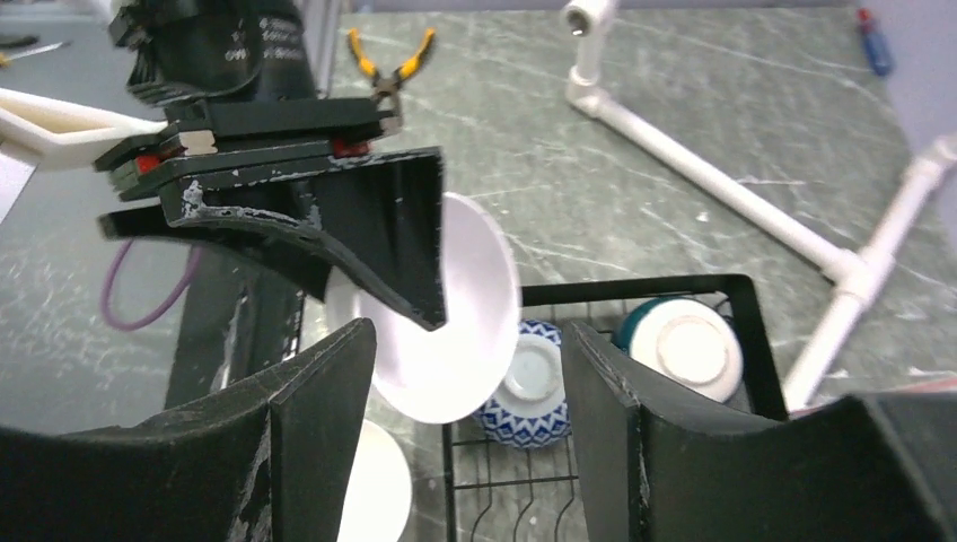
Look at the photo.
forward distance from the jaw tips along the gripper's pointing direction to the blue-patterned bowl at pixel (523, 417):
8.3 cm.
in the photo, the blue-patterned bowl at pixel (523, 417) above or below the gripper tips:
Below.
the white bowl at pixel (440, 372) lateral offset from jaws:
1.9 cm to the left.
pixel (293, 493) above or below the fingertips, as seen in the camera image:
Below.
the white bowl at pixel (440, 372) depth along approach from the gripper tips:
4.3 cm.
